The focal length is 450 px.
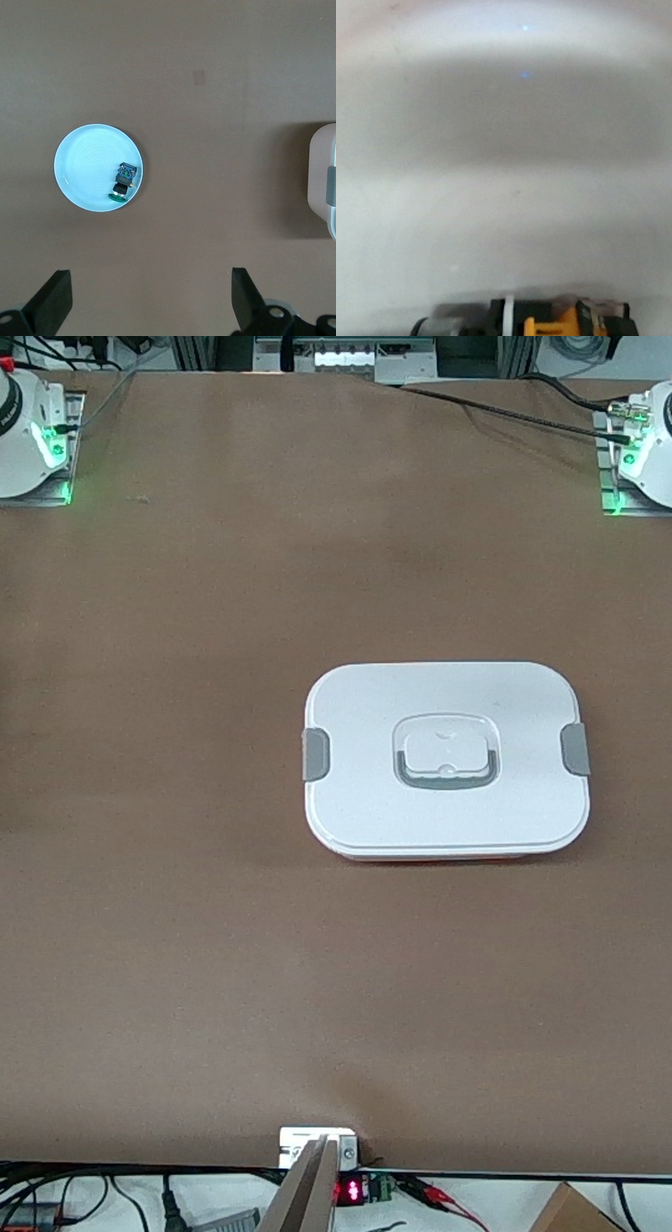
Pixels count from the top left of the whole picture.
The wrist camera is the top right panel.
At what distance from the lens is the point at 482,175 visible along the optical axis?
0.430 ft

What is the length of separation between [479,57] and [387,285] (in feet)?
0.244

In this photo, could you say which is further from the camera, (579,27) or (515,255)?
(515,255)

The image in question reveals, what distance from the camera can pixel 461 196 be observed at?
13.3 cm

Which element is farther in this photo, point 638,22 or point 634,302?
point 634,302

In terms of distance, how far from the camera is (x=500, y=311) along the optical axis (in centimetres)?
13.1

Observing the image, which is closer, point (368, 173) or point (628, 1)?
point (628, 1)

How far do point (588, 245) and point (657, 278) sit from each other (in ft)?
0.082

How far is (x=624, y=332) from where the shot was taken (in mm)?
121

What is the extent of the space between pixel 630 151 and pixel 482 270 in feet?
0.189

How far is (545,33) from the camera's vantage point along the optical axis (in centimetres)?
11.8

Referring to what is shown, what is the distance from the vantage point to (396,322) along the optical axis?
14.5cm

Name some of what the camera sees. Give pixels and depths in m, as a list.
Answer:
- orange switch [564,332]: 0.121 m

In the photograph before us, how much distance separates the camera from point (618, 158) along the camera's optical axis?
0.127m

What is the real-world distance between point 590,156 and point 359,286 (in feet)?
0.266

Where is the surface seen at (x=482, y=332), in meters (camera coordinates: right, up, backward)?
(-0.006, -0.048, -0.128)

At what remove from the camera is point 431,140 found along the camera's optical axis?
0.425 ft

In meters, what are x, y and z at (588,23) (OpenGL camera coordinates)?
(0.021, 0.036, -0.115)
